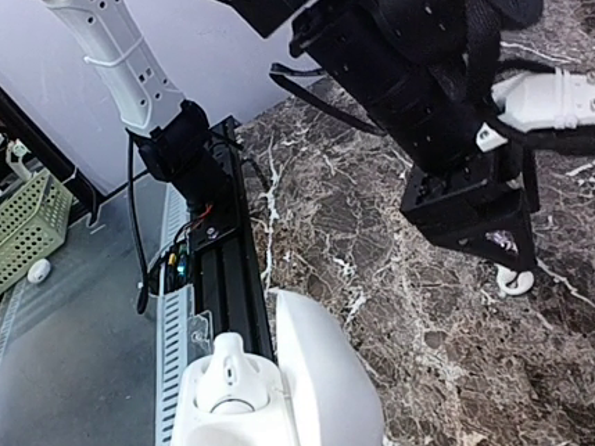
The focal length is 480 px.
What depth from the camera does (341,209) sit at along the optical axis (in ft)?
1.581

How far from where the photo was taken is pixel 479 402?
284 millimetres

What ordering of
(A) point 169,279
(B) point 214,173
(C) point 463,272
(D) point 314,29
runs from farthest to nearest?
1. (B) point 214,173
2. (A) point 169,279
3. (C) point 463,272
4. (D) point 314,29

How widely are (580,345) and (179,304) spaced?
391 mm

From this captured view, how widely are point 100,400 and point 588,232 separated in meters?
0.486

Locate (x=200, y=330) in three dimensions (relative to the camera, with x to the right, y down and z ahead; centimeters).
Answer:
(-9.5, 10.6, 45.4)

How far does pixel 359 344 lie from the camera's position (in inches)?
14.24

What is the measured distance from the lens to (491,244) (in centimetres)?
28.9

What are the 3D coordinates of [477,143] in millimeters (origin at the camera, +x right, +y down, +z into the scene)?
(100, -44, 249)

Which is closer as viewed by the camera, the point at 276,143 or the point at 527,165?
the point at 527,165

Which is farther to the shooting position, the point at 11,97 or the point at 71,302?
the point at 11,97

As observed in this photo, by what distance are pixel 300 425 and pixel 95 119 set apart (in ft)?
2.507

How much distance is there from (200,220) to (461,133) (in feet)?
1.287

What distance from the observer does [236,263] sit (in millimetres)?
503

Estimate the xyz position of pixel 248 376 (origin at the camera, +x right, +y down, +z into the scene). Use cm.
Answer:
(-1.0, 3.2, 9.5)

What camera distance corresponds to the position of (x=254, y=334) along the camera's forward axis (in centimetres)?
42.2

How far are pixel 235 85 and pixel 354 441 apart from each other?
730mm

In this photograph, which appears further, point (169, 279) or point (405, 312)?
point (169, 279)

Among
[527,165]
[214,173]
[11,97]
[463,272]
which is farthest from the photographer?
[11,97]

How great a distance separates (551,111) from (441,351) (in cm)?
18.4

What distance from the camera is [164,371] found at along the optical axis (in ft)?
1.433

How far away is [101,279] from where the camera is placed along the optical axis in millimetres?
620

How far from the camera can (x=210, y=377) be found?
96 mm
